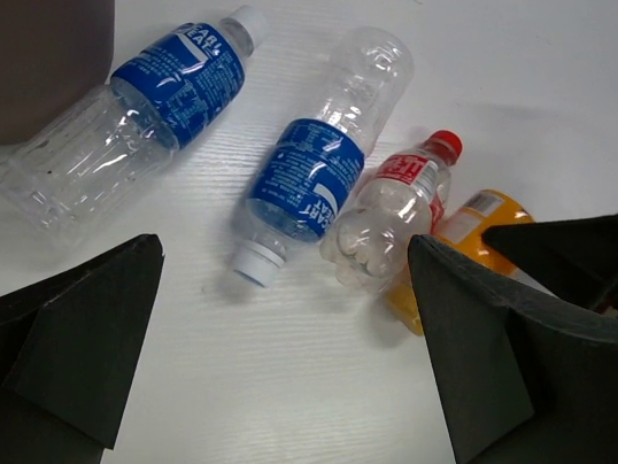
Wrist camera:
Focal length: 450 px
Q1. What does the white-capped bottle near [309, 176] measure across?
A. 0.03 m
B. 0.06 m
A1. B. 0.06 m

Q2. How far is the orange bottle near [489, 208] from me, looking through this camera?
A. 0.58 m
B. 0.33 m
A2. B. 0.33 m

